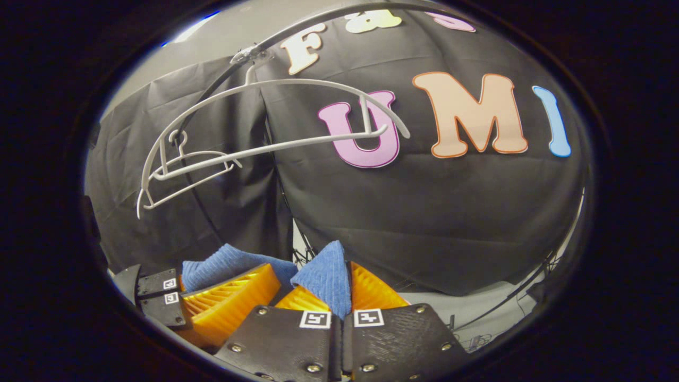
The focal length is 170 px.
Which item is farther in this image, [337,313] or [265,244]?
[265,244]

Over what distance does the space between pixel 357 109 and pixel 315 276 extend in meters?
0.570

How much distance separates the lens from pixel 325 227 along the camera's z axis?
0.813 meters

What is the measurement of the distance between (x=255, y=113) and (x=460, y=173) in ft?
2.972

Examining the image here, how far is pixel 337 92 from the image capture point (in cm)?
51.9

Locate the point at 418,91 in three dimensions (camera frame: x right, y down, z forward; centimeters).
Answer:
(23.3, -33.6, 38.0)

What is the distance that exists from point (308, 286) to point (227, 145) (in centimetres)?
76.6

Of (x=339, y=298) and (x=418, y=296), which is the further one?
(x=418, y=296)

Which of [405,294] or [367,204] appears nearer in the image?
[367,204]

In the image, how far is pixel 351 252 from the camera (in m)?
0.804

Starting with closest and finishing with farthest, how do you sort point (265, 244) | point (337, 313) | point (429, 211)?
point (337, 313) < point (429, 211) < point (265, 244)

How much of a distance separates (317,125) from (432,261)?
80.2cm

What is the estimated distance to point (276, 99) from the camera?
66.4 centimetres

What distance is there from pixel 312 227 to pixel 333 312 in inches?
32.44

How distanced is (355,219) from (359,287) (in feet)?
2.018

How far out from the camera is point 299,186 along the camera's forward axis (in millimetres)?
798

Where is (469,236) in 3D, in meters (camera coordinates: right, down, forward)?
(0.485, 0.189, 0.472)

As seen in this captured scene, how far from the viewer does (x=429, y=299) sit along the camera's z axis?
0.740m

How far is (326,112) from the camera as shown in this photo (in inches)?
22.94

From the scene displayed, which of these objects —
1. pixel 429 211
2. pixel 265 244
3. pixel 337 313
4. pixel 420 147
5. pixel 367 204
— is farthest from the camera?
pixel 265 244

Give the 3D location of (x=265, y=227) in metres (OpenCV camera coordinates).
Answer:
(-0.366, 0.200, 0.765)

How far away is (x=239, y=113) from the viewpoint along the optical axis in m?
0.611

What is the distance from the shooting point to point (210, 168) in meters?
0.513
